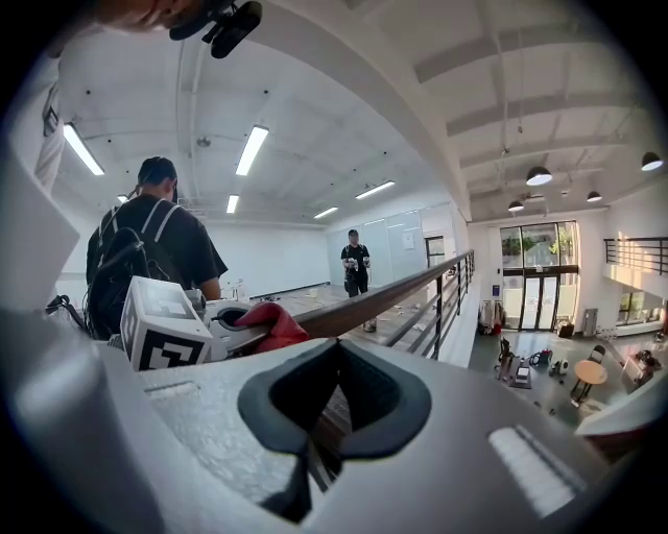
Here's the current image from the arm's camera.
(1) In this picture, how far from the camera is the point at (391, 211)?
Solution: Approximately 485.8 cm.
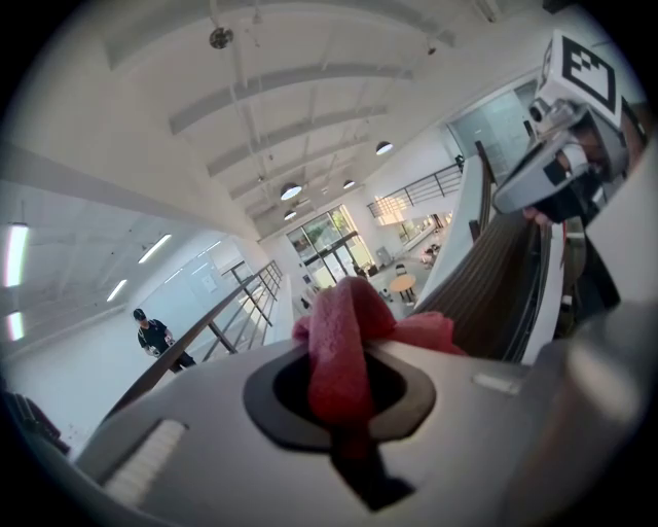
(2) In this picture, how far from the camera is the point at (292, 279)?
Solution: Approximately 751.8 cm.
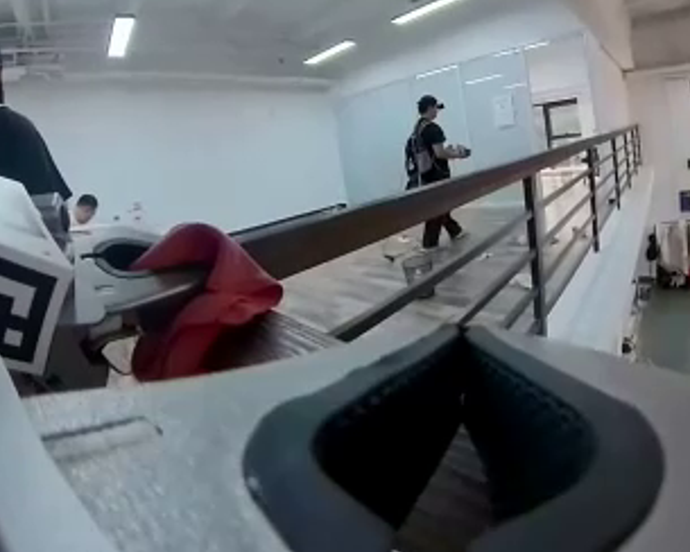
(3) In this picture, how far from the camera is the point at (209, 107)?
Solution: Approximately 557.9 cm.
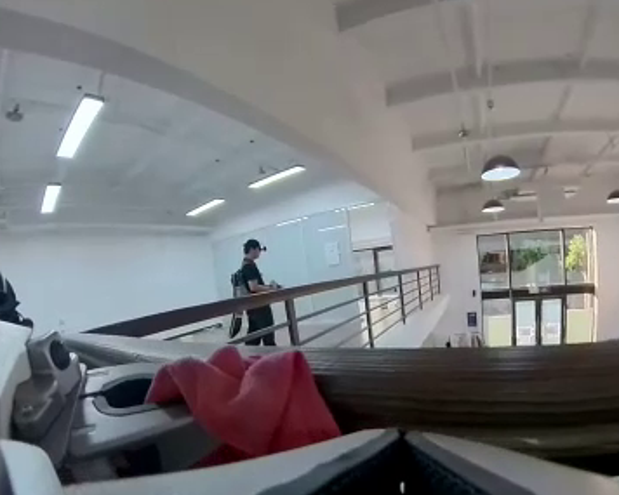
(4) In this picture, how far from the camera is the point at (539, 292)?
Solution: Approximately 540.2 cm.
